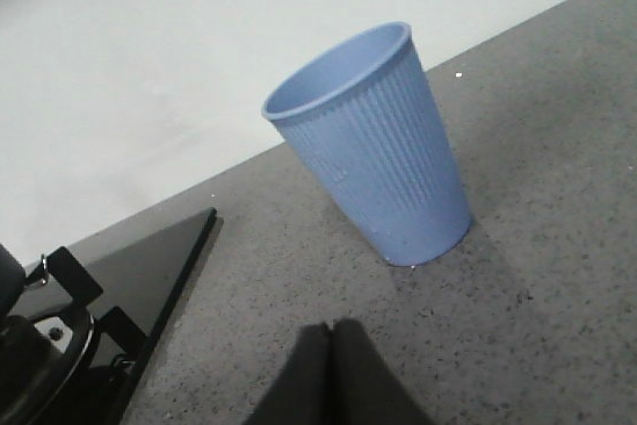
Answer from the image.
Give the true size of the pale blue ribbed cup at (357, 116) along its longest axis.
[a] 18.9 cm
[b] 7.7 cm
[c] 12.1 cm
[c] 12.1 cm
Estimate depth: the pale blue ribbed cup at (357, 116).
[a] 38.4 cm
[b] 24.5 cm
[b] 24.5 cm
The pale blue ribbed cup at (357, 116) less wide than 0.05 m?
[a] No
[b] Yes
[a] No
